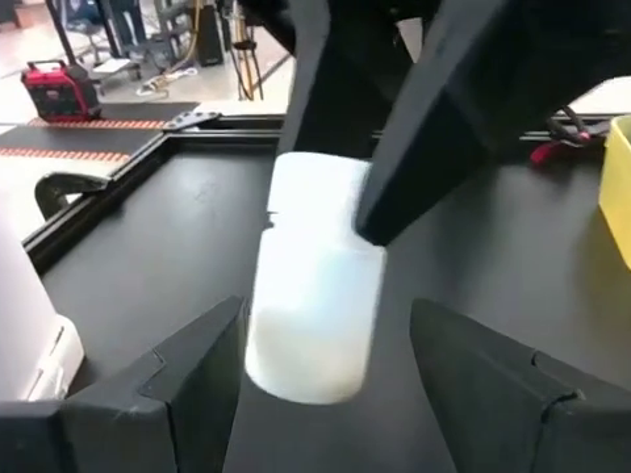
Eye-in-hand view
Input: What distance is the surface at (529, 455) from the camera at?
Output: 6.4 centimeters
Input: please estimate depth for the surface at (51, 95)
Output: 309.1 centimeters
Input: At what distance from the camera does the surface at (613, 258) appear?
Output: 30.0 centimeters
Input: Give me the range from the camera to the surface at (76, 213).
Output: 39.3 centimeters
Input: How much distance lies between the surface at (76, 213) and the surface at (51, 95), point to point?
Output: 339.0 centimeters
